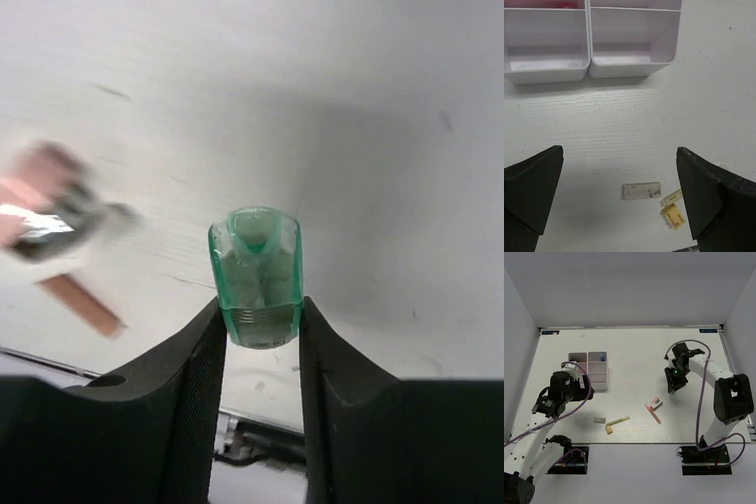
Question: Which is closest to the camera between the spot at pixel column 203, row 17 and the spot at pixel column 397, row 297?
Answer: The spot at pixel column 203, row 17

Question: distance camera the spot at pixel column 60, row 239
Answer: 17 cm

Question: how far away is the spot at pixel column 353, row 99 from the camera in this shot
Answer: 12 cm

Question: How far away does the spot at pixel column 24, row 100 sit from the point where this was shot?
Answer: 15 cm

